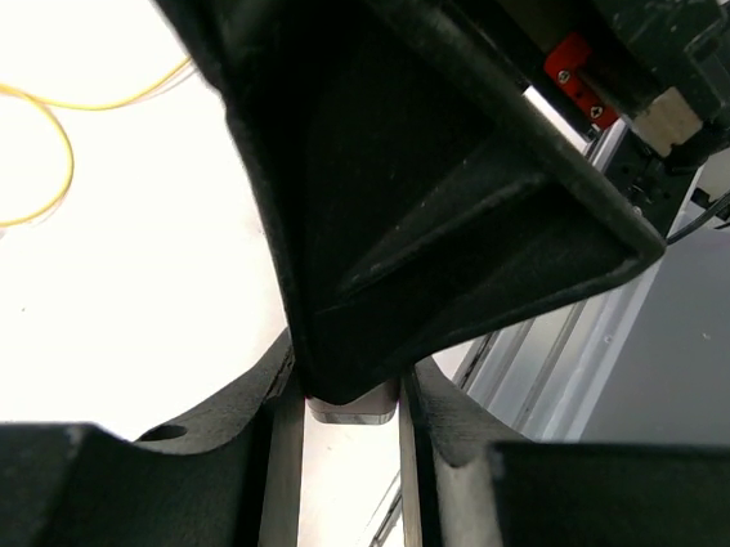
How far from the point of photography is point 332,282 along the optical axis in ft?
0.304

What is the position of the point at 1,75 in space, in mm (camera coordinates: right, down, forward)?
(-283, -154, 399)

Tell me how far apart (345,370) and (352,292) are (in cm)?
2.3

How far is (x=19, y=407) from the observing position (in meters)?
0.337

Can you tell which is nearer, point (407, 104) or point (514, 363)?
point (407, 104)

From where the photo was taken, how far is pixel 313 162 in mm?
77

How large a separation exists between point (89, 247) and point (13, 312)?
6.6 centimetres

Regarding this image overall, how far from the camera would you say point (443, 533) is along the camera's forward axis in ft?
0.201

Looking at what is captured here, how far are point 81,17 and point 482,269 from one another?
0.467 metres

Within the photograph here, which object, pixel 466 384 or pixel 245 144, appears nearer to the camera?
pixel 245 144

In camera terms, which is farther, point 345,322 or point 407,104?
point 345,322

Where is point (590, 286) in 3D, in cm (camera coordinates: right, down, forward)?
(3.5, 0.2, 7.7)

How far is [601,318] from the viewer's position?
38.8 centimetres

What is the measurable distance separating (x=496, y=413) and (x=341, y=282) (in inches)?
12.01

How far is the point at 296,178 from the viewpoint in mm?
77

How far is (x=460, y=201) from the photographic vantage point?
75 millimetres

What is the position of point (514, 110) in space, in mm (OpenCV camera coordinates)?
(17, -19, 57)

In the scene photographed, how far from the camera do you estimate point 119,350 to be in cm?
35.2

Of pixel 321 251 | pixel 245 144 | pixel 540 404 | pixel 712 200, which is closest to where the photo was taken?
pixel 245 144

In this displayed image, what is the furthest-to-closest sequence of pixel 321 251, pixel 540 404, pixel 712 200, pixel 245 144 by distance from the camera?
pixel 712 200, pixel 540 404, pixel 321 251, pixel 245 144

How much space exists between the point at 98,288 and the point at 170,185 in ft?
0.302

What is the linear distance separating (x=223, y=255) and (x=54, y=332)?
0.126 m

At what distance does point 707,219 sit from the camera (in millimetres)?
388
